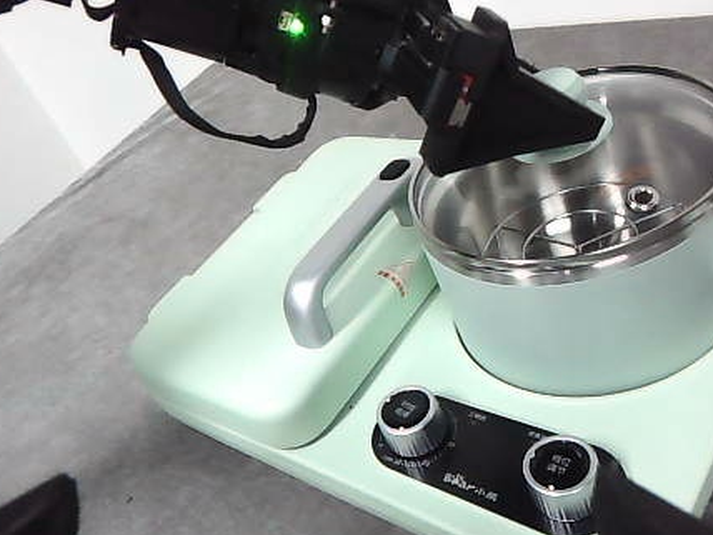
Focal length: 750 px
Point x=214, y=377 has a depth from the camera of 44.1 centimeters.
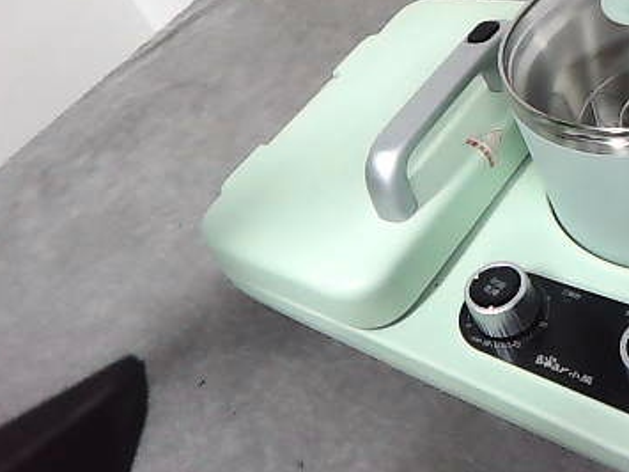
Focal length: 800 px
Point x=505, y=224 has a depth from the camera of 43.3 centimeters.
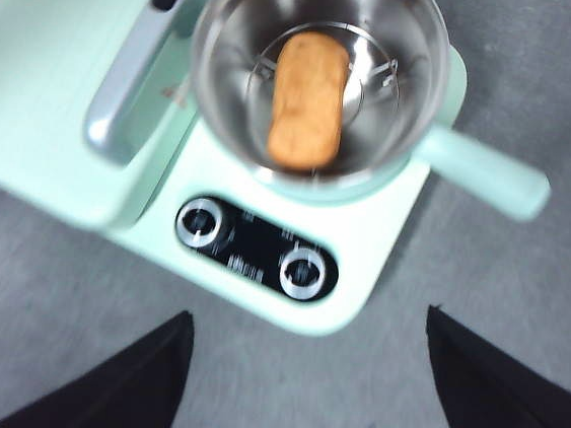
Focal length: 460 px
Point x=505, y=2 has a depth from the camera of 40.5 centimeters.
